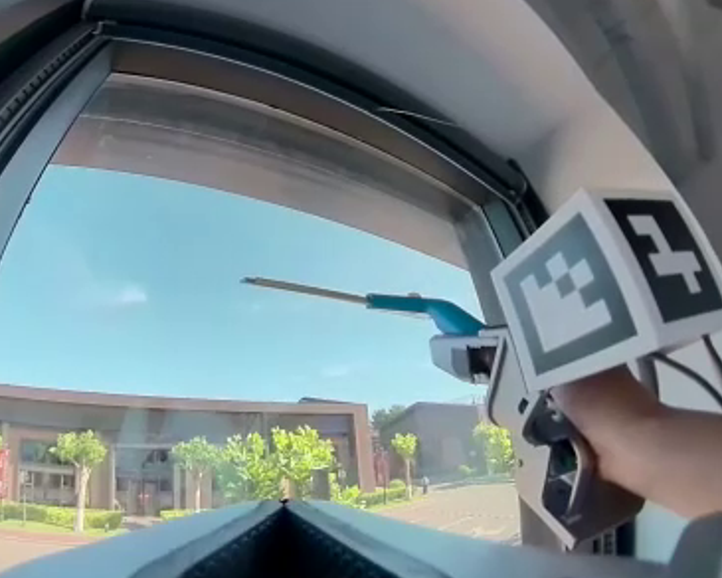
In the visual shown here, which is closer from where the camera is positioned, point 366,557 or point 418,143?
point 366,557

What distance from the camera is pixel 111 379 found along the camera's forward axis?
0.856 ft

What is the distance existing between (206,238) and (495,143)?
0.660 metres

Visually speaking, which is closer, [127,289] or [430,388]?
[127,289]

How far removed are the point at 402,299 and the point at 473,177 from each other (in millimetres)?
396

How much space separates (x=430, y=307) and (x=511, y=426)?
0.151m

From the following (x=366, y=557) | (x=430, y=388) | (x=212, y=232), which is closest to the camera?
(x=366, y=557)

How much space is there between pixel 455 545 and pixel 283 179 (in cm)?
55.8

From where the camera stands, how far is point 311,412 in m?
0.390

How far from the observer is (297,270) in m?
0.474

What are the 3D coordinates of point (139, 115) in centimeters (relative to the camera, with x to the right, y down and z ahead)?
(-33.5, -31.0, 38.9)

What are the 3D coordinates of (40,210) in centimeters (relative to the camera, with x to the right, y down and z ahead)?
(-42.2, -14.2, 26.8)

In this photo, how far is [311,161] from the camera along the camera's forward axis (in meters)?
0.564

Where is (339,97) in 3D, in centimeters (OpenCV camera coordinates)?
(-1.8, -27.0, 40.7)

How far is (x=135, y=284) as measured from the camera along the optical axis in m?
0.323

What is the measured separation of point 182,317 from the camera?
343 mm

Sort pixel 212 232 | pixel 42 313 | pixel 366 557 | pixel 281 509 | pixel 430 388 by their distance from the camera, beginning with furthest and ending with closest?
pixel 430 388
pixel 212 232
pixel 42 313
pixel 281 509
pixel 366 557

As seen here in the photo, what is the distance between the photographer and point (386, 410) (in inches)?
18.16

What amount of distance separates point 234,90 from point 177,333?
37.7 cm

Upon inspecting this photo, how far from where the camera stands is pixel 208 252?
400 millimetres

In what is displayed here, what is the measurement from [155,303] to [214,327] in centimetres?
8.7

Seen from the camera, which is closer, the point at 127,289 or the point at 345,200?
the point at 127,289

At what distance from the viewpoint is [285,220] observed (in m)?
0.498
